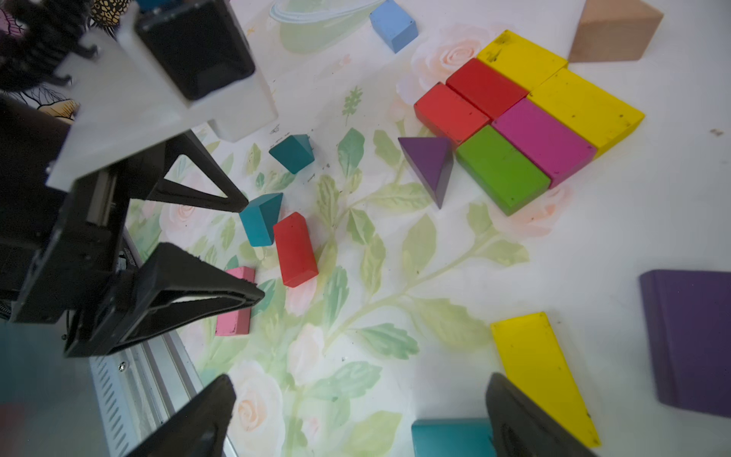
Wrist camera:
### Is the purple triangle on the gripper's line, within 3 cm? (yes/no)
No

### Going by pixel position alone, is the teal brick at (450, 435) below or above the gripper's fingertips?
Below

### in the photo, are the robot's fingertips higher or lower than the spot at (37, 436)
Higher

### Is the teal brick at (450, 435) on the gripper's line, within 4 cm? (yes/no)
No

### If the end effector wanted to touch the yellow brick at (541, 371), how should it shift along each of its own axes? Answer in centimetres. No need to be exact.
right 10, down 3, forward 3

